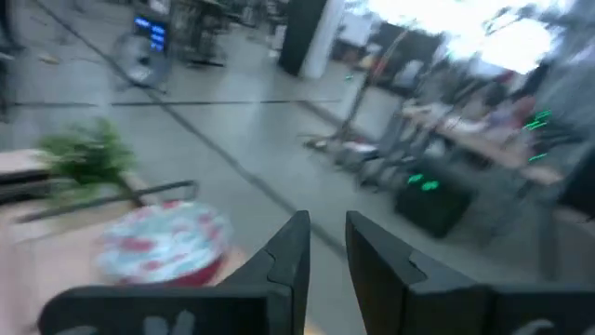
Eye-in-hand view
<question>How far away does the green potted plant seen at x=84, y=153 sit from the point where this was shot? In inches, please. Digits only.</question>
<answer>20.2</answer>
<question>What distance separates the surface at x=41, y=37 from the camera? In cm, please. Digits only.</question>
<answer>343.4</answer>
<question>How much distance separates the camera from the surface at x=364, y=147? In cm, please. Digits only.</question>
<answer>332.3</answer>
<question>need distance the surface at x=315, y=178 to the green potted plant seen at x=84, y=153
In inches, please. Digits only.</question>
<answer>91.0</answer>
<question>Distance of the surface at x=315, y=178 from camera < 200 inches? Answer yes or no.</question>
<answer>yes</answer>
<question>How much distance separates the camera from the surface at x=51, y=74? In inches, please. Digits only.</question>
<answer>111.7</answer>
